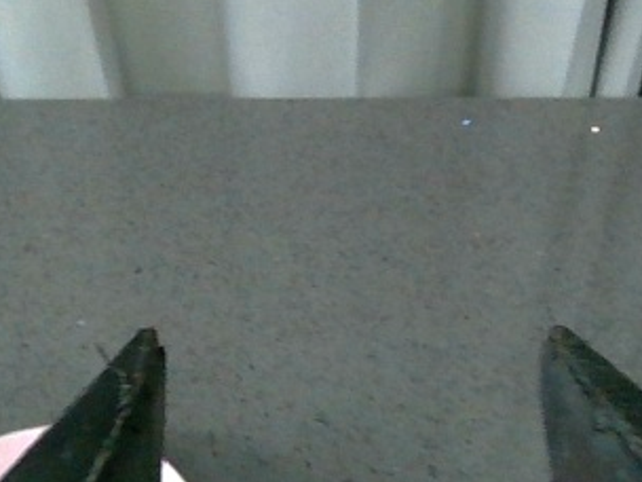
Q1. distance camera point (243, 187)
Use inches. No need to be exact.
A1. 20in

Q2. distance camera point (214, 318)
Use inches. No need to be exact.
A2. 17in

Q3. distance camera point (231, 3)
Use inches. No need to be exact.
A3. 22in

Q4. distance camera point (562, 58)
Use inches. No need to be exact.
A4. 22in

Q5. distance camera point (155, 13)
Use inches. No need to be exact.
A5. 23in

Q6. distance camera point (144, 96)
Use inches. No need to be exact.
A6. 24in

